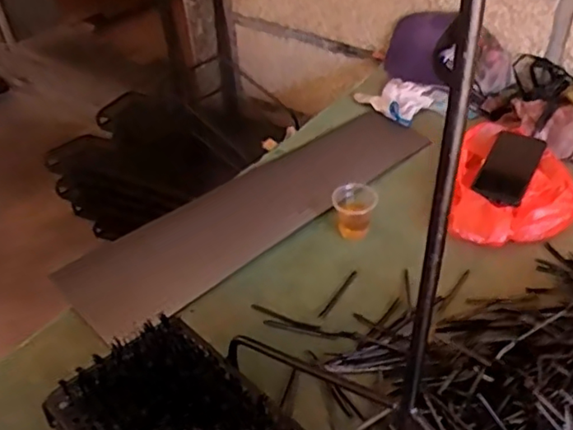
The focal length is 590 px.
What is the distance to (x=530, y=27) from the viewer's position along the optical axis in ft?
3.444

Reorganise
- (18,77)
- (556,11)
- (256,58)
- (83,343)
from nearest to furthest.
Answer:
1. (83,343)
2. (556,11)
3. (256,58)
4. (18,77)

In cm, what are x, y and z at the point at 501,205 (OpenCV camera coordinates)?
(30.9, -1.4, 80.9)

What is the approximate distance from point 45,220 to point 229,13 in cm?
71.8

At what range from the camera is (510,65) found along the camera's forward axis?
3.479ft

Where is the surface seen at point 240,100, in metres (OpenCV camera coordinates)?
(-0.112, -0.297, 1.565)

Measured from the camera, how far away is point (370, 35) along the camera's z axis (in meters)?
1.297

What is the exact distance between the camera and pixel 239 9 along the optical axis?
1.431 metres

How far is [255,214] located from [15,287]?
0.869 meters

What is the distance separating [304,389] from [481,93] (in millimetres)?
686

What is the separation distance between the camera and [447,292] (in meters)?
0.761

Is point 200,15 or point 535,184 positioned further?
point 200,15

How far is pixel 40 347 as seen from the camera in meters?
0.703

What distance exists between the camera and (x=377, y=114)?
1057 millimetres

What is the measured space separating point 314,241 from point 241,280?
4.78 inches

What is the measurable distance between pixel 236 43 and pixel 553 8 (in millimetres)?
758

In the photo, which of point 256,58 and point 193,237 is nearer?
point 193,237

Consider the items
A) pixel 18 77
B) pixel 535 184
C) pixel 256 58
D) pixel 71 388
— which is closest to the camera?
pixel 71 388

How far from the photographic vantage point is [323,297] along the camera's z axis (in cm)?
74.7

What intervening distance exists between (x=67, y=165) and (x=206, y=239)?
726mm

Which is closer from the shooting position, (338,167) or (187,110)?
(338,167)

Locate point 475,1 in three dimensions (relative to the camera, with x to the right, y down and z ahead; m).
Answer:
(0.078, -0.088, 0.233)

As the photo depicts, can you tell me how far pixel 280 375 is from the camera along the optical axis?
65.0 cm
